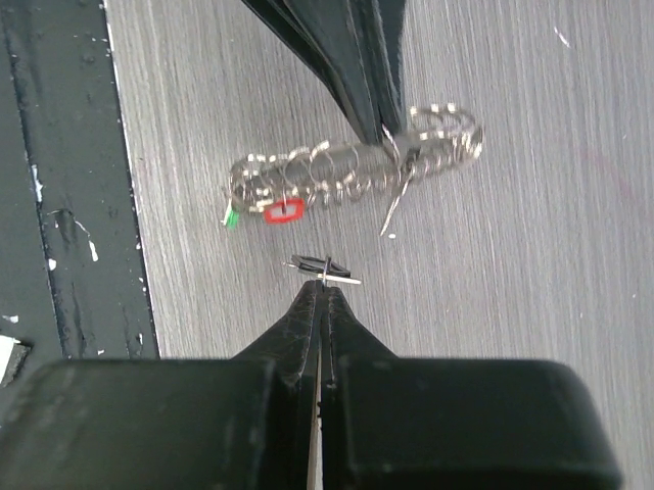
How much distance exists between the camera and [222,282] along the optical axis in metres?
0.297

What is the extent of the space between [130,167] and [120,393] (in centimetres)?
28.2

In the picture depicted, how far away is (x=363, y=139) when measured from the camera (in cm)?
14.4

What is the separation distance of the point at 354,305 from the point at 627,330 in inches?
11.09

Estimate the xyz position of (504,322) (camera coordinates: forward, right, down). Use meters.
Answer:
(0.354, 0.156, 0.069)

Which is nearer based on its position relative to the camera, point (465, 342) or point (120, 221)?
point (120, 221)

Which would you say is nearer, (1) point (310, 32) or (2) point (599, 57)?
(1) point (310, 32)

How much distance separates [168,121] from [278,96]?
8.2 centimetres

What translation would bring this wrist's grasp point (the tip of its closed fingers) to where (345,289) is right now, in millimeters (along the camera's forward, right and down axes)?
(170, 17, 18)

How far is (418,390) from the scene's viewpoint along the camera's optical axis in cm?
3.3

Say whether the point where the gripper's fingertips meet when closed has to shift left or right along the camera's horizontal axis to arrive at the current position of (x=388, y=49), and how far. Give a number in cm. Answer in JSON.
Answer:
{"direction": "right", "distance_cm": 2.0}

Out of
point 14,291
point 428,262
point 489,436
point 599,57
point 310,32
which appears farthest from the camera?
point 599,57

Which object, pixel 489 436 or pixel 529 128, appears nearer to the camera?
pixel 489 436

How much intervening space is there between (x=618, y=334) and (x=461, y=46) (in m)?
0.309

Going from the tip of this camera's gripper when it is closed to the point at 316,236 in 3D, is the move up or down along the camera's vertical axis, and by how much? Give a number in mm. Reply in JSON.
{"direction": "up", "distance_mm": 24}

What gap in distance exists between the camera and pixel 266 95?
0.975 feet

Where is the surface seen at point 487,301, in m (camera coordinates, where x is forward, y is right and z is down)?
(0.349, 0.139, 0.050)

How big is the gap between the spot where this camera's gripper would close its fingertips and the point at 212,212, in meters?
0.170

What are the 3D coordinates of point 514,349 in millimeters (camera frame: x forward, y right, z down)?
(358, 167, 95)

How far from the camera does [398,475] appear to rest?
0.029 metres

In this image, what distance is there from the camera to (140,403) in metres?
0.032

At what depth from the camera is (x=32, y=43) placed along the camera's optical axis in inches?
10.24

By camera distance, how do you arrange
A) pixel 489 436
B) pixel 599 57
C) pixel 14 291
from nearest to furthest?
pixel 489 436
pixel 14 291
pixel 599 57

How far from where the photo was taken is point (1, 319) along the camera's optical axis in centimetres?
26.3

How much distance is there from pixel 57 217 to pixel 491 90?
0.349 meters

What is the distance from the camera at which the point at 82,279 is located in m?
0.274

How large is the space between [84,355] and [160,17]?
0.797 feet
